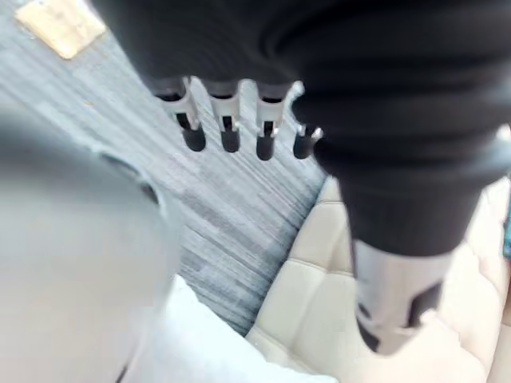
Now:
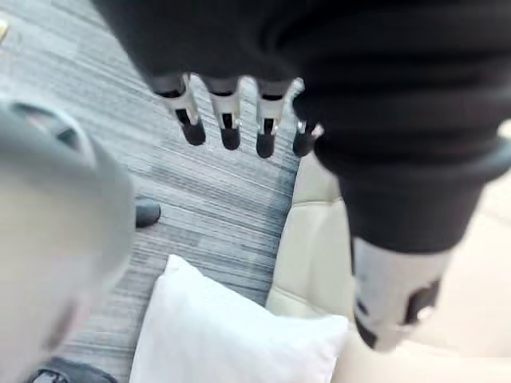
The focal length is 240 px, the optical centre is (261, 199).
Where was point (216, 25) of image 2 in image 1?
on the gripper
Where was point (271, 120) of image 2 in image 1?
on the gripper
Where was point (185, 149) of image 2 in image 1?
[216, 182]
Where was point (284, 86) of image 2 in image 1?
on the gripper
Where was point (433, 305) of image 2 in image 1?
on the gripper
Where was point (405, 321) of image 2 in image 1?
on the gripper
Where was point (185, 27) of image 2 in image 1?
on the gripper
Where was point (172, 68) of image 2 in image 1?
on the gripper
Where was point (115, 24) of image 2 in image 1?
on the gripper
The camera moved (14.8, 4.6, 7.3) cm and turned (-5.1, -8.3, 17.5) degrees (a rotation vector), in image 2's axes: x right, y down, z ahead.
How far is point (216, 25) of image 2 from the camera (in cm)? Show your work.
In image 1: it moves with the camera, so can't triangulate
Depth ~ 6.2 cm
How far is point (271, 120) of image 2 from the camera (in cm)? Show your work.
In image 1: it moves with the camera, so can't triangulate
Depth ~ 15.1 cm
